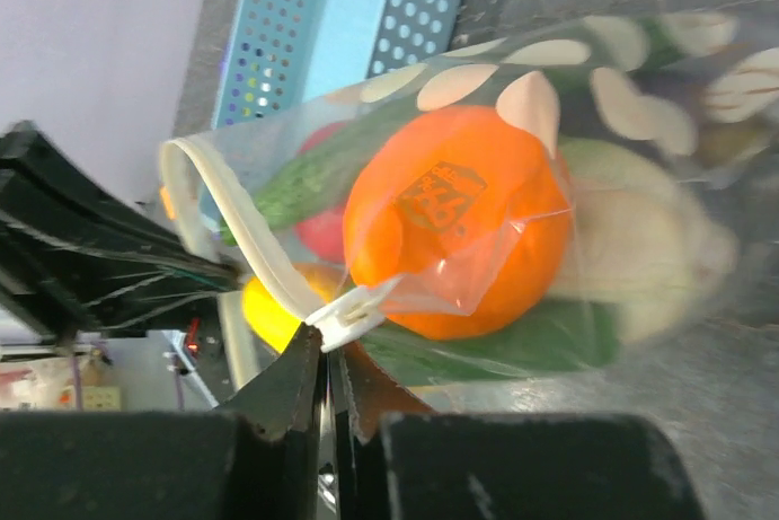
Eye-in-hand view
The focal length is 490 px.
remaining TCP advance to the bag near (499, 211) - 3.3 cm
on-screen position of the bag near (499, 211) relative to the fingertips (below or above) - above
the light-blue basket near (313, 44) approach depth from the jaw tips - 42.0 cm
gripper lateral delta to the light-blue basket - left by 1.6 cm
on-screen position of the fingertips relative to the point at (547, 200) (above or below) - below
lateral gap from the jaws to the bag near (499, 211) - right by 5.7 cm
